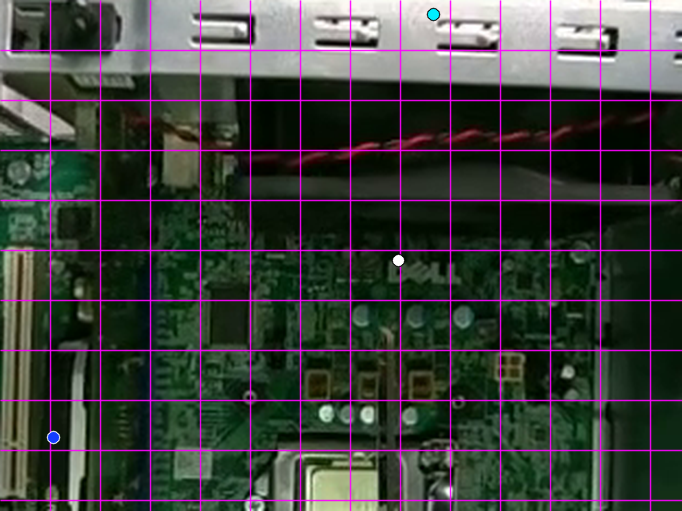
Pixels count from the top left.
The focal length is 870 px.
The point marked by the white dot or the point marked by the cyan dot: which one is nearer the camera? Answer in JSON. {"estimate": "point marked by the cyan dot"}
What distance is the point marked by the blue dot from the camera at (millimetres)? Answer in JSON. {"estimate_mm": 237}
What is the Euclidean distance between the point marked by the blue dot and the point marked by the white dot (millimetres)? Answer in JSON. {"estimate_mm": 135}
